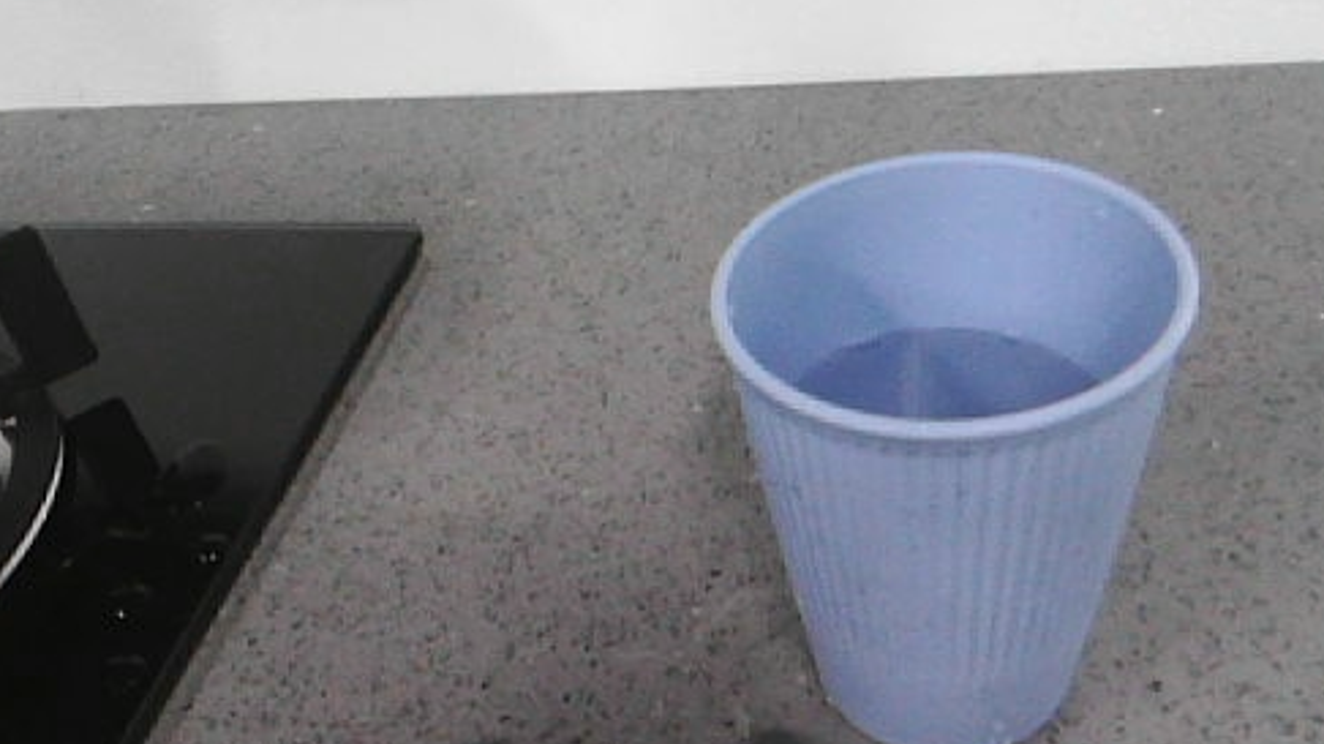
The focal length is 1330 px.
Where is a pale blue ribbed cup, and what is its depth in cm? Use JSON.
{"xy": [946, 481], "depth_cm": 21.4}
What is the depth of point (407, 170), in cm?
51.3
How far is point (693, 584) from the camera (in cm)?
33.9
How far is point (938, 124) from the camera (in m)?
0.476
